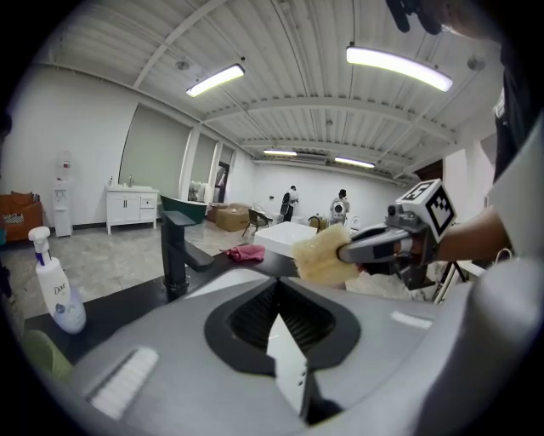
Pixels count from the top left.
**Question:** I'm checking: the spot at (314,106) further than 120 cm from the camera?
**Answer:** Yes

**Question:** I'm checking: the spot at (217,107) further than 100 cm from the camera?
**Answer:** Yes

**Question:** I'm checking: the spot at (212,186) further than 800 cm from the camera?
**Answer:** No

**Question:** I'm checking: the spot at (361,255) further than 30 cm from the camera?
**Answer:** No

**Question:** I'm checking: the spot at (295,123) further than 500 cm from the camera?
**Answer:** No

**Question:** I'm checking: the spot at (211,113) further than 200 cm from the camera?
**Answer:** Yes

